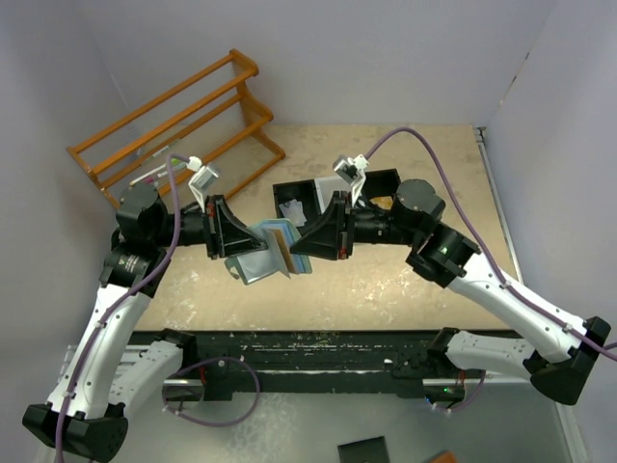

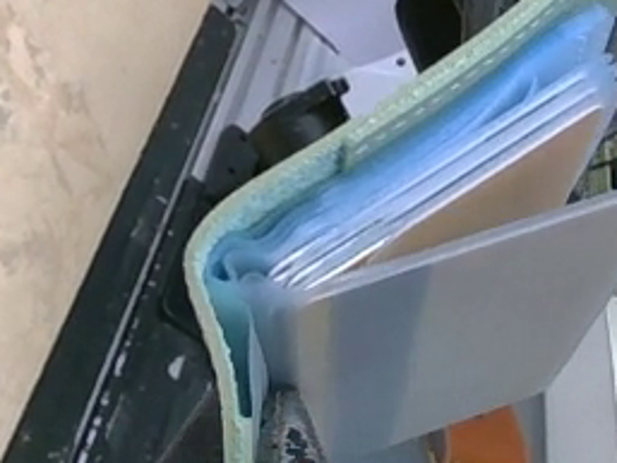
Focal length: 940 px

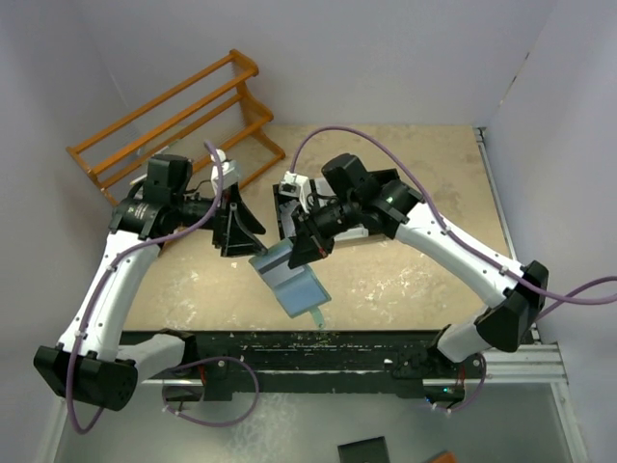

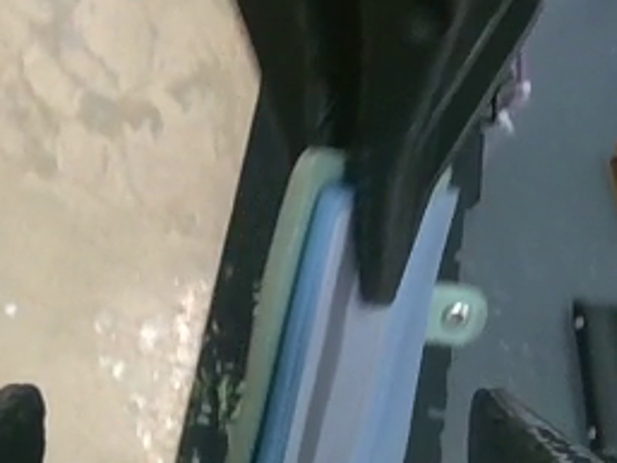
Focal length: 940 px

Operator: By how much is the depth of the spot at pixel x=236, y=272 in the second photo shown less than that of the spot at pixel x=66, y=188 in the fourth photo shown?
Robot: 35.6 cm
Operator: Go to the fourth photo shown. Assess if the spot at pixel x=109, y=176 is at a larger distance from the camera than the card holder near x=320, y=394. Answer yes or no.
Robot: yes
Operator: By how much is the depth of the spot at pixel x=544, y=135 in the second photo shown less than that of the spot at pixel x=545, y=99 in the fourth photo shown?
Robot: 54.8 cm
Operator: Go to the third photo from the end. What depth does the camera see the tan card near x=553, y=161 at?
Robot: 15.0 cm
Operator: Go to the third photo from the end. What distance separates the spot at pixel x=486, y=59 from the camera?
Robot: 13.2 cm
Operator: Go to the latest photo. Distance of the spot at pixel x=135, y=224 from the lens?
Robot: 49.2 cm
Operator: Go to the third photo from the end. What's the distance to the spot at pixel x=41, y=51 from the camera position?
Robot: 65.2 cm
